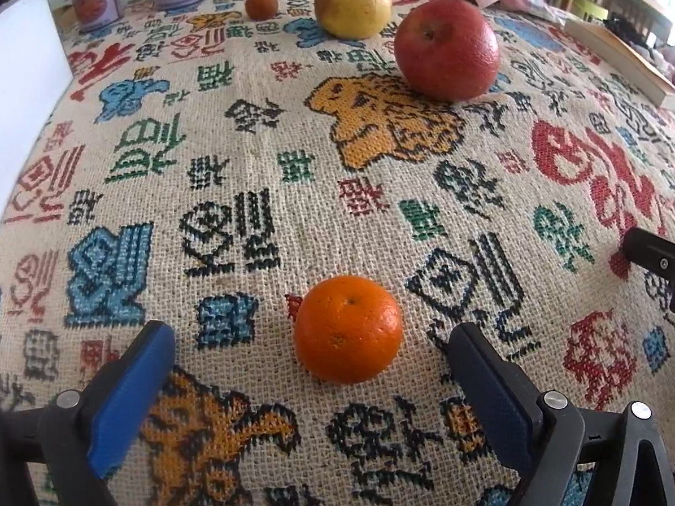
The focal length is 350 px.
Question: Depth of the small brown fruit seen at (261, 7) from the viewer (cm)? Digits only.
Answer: 28.1

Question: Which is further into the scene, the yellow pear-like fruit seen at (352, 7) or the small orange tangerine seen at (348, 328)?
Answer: yellow pear-like fruit

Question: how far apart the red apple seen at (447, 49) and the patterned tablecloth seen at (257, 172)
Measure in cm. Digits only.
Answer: 12.4

